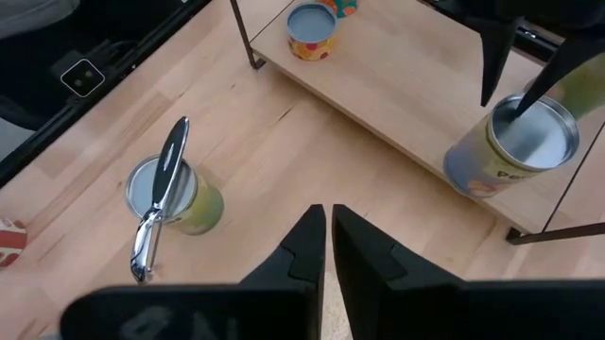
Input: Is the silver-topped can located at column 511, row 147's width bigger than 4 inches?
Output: nope
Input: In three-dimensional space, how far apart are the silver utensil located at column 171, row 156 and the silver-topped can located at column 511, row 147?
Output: 11.5 inches
